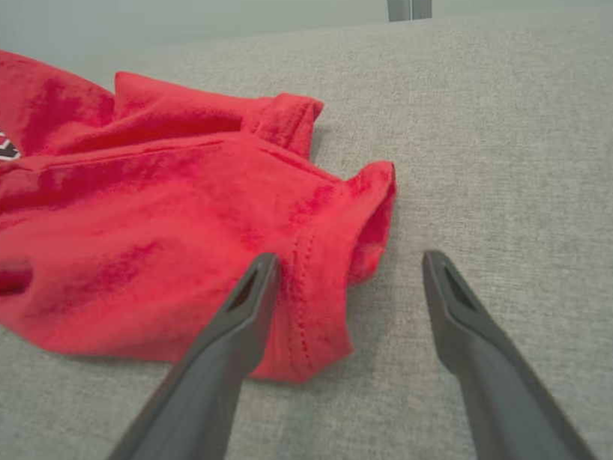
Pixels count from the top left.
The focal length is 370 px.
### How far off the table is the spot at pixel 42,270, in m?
It's 0.028 m up.

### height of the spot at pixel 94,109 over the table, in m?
Its height is 0.029 m.

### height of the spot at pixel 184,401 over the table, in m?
It's 0.060 m up.

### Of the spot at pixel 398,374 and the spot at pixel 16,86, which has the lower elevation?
It's the spot at pixel 398,374.

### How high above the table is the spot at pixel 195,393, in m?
Its height is 0.059 m.

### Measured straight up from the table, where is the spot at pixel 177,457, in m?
Its height is 0.062 m.

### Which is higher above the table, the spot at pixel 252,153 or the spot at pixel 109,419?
It's the spot at pixel 252,153.

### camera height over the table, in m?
The camera is at 0.123 m.

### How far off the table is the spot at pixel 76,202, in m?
Its height is 0.019 m.

